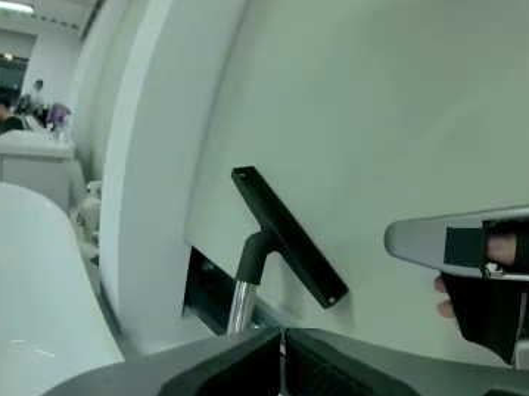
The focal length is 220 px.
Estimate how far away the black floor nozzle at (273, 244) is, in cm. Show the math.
Actual size ≈ 11.0 cm
Edge pixels: (237, 272), (298, 225)
Apparent size = √((298 − 237)² + (272 − 225)²) = 77 px
Depth = focal length × actual size ÷ apparent size = 220 × 11.0 ÷ 77 = 31.4 cm
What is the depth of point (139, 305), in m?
0.50
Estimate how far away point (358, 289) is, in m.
0.29
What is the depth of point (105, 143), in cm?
107.2
